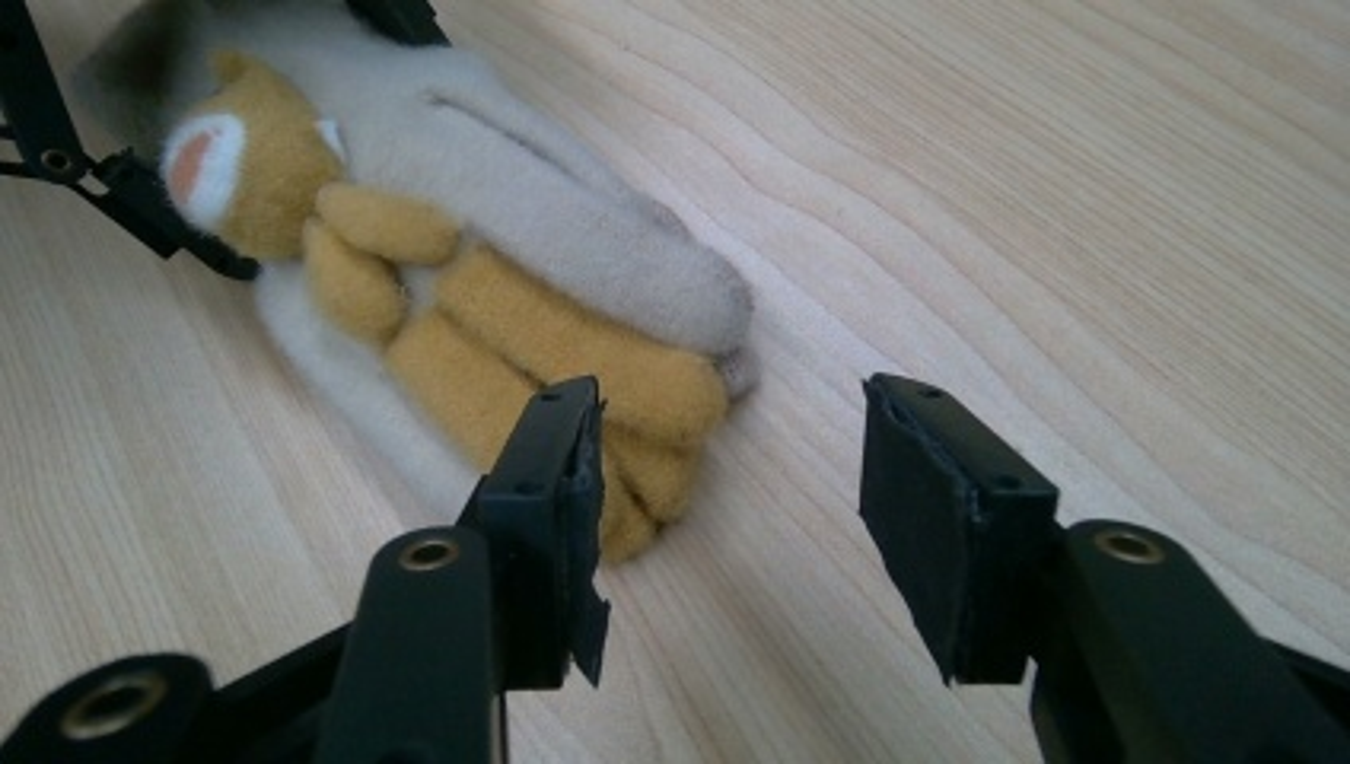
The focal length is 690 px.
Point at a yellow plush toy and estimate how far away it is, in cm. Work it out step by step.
Pixel: (479, 335)
Edge pixels: (168, 134), (692, 480)
Size in pixels = sqrt((692 - 168)^2 + (480 - 134)^2) = 628 px
True size ≈ 13.3 cm
Distance = focal length * true size / size in pixels = 690 * 13.3 / 628 = 14.6 cm
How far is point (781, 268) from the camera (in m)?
0.180
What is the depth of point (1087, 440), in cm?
15.4
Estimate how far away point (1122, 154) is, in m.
0.184
